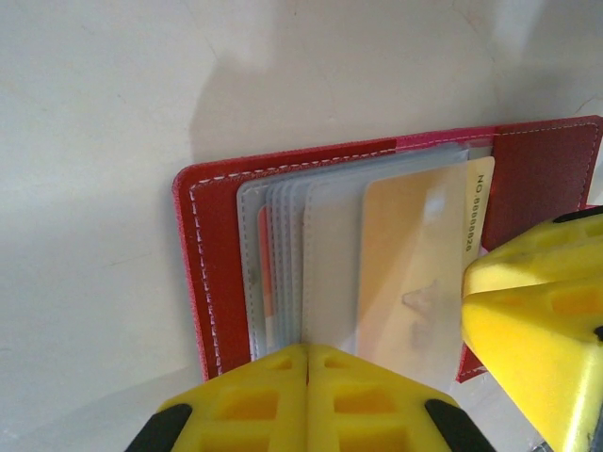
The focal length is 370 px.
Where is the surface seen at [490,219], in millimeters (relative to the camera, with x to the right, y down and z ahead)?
(64, -2, 126)

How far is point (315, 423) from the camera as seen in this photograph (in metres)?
0.059

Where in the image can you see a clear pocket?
(330,254)

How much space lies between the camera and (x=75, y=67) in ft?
0.199

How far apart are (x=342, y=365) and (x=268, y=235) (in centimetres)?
3.2

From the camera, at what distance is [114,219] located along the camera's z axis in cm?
7.1

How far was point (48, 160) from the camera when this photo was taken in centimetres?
6.3

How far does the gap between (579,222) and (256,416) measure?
11.5 centimetres

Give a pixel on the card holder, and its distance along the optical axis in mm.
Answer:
(202, 274), 80 mm

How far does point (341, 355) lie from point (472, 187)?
2.67 inches

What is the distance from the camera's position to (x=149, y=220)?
74 mm

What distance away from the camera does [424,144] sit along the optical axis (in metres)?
0.104

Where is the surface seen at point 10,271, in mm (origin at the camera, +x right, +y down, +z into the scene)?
(-51, 8, 65)

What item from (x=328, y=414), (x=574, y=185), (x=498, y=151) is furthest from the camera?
(x=574, y=185)

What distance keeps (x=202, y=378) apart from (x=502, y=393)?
17.4 cm

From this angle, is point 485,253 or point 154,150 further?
point 485,253

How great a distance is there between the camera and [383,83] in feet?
0.306

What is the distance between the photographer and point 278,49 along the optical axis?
3.04 inches

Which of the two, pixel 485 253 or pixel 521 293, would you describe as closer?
pixel 521 293
